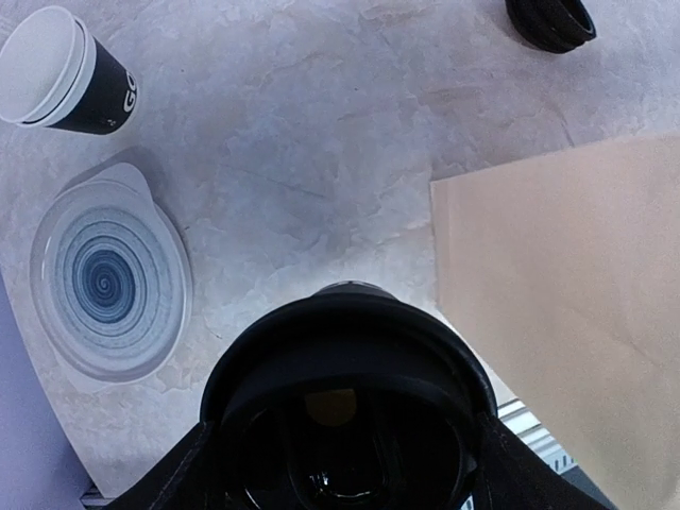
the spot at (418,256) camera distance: 31 cm.
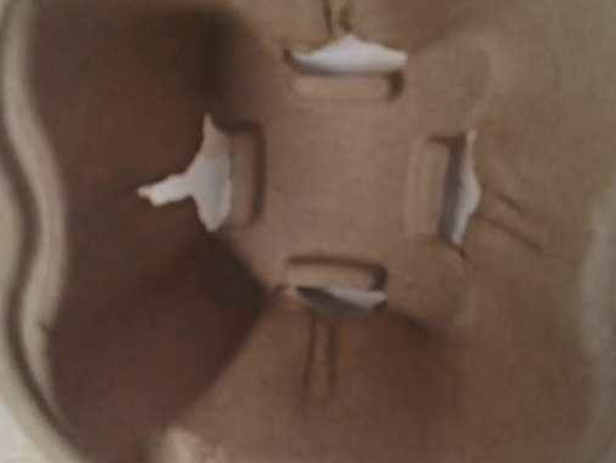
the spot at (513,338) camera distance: 10 cm.
